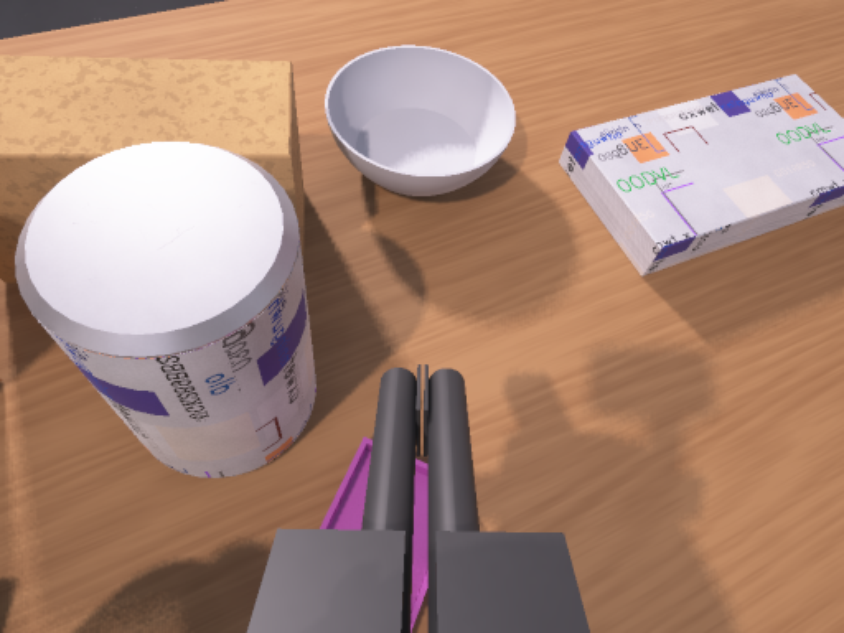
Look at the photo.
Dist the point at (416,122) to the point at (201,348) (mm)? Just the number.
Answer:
234
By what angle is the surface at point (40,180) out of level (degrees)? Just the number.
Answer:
90
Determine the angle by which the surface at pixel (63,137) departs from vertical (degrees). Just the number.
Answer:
90
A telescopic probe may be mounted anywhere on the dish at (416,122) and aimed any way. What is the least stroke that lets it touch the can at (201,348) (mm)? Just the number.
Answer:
82
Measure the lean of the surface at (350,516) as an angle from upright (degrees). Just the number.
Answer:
90
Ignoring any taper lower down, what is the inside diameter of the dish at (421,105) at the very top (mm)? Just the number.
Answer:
94
